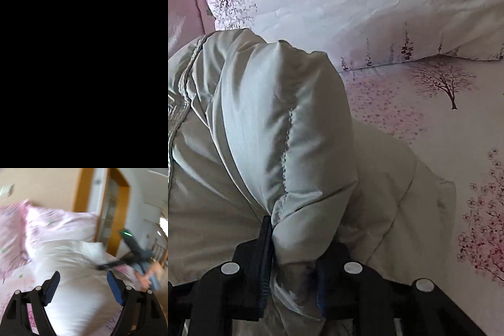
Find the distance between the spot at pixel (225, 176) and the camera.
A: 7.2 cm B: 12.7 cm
B
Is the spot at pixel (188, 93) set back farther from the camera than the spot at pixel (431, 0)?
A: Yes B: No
B
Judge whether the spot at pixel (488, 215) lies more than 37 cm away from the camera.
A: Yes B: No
B
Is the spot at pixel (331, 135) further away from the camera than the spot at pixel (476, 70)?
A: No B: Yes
A
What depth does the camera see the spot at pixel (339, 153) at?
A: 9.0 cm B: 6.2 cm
A
